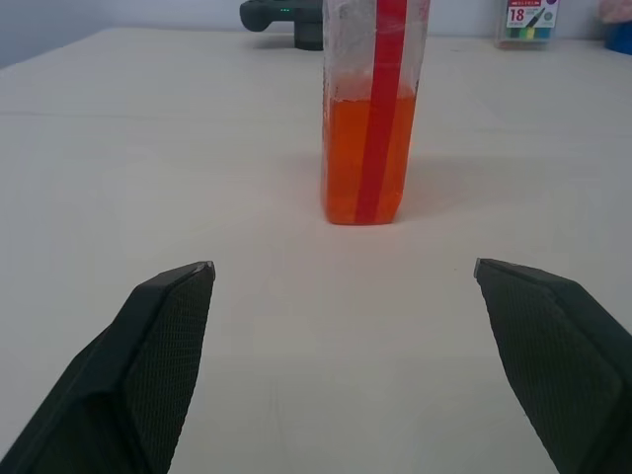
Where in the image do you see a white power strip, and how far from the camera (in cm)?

not visible

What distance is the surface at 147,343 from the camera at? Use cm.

6.4

